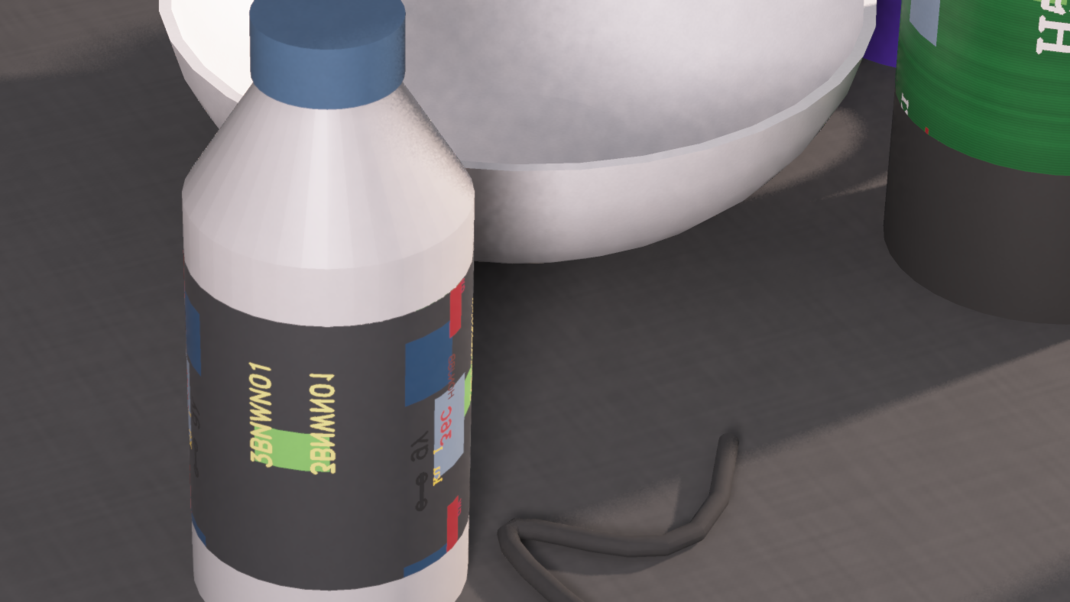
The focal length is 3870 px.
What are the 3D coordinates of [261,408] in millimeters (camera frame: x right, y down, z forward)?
(-54, 21, 759)

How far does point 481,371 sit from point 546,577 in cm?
8.5

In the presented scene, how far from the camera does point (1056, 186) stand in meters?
0.88

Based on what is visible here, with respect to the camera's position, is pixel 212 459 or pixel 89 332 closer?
pixel 212 459

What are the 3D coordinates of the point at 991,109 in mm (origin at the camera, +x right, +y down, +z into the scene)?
(103, -43, 874)

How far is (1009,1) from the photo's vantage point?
0.86 meters

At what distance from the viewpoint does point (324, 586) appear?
2.556 feet

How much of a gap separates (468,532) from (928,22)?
0.16 m

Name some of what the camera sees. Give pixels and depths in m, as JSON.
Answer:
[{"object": "bowl", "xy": [591, 105], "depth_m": 0.972}]

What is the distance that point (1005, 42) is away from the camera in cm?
86.4

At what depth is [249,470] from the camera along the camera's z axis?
769 mm

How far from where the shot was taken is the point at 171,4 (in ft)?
2.99

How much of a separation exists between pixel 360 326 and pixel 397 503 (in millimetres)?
44

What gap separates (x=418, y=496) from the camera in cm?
77.6

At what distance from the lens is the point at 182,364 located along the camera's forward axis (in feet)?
2.87

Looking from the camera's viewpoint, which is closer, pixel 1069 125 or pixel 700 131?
pixel 1069 125

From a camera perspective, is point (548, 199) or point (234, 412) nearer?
point (234, 412)

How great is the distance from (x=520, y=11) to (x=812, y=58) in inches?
3.47
